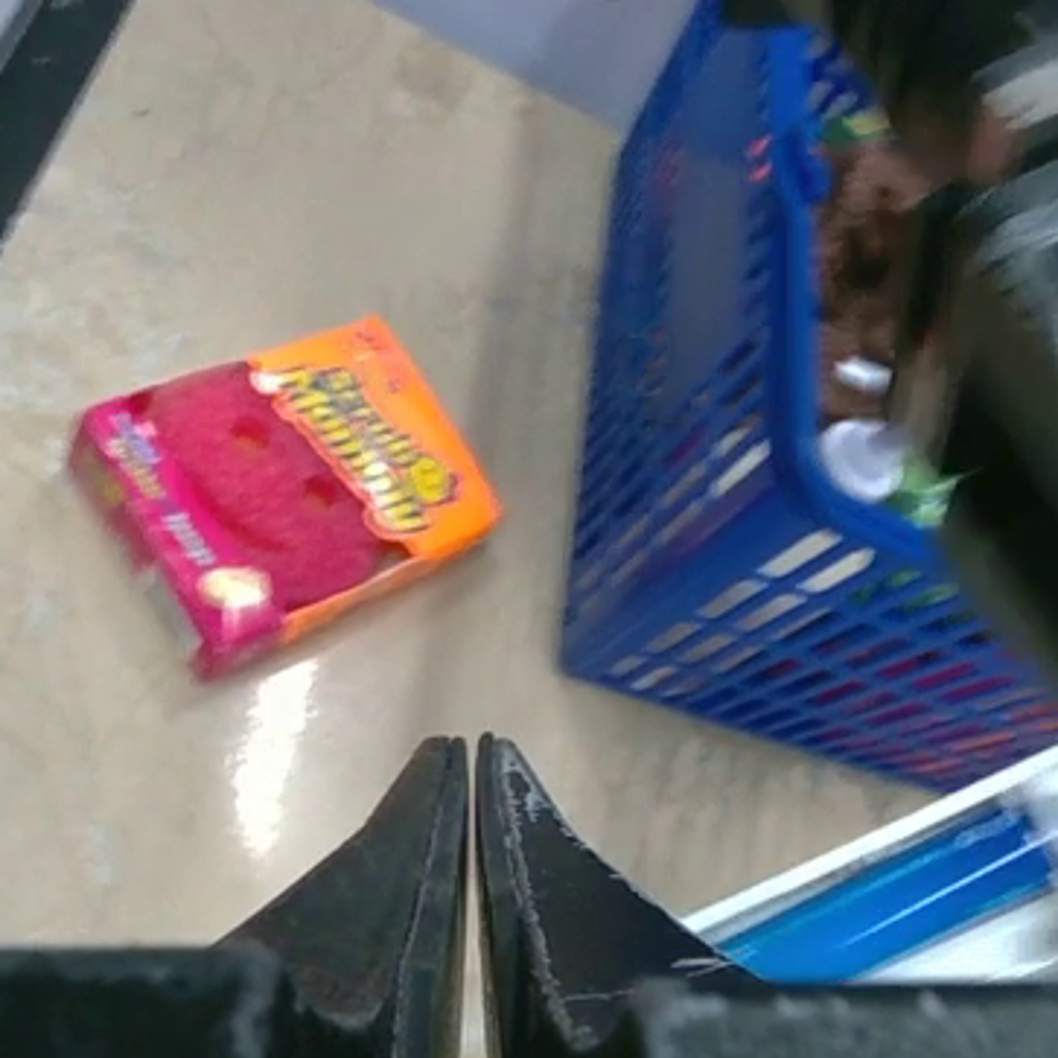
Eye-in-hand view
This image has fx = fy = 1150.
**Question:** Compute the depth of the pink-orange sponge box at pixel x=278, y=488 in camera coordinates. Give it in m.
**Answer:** Around 0.434 m.

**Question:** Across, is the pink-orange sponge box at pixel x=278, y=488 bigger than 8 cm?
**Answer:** Yes.

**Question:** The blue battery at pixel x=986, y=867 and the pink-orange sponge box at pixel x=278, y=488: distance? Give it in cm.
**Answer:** approx 34.5 cm

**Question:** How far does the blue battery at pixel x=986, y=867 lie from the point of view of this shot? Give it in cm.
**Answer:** I'd say 12.5 cm.

